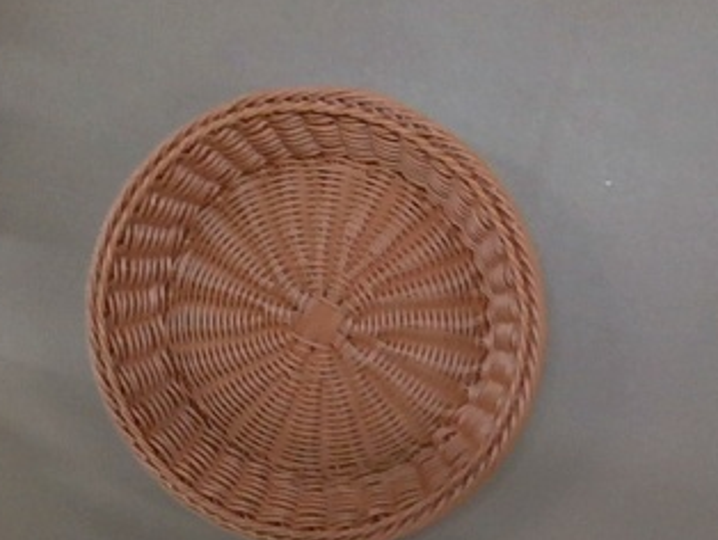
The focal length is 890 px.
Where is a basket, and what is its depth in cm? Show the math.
Position in the image: (316, 316)
Opposite edges: (90, 319), (543, 319)
Span in pixels = 543 - 90 = 453 px
Real span ~ 28.7 cm
Distance from the camera = focal length * real span / span in pixels = 890 * 28.7 / 453 = 56.4 cm
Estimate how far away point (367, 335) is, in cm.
59.8
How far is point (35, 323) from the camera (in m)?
0.622
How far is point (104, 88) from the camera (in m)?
0.594
